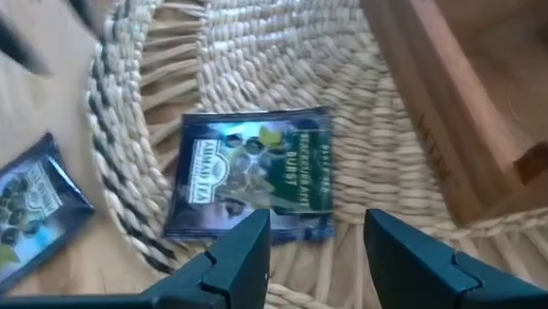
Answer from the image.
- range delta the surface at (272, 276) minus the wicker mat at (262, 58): -53 millimeters
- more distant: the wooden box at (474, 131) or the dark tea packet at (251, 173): The dark tea packet
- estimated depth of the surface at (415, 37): 138 millimeters
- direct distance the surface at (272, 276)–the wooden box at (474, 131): 95 millimeters
